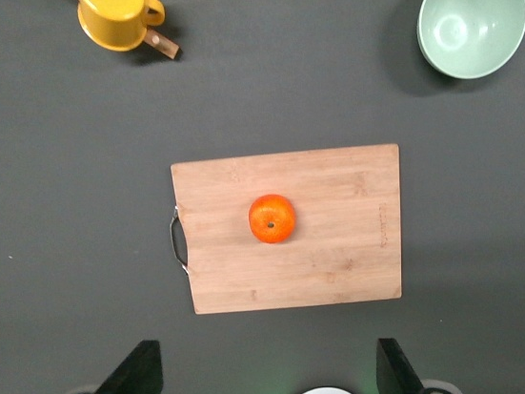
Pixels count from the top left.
Is it an upward or downward move in the gripper's image to point at the orange? Up
sideways move needed to align with the wooden cutting board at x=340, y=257 in mm? Right: 81 mm
what's the forward distance to the orange from the fingertips along the gripper's axis
Use mm. 336 mm
What's the remaining forward stroke to the wooden cutting board in mm? 399 mm
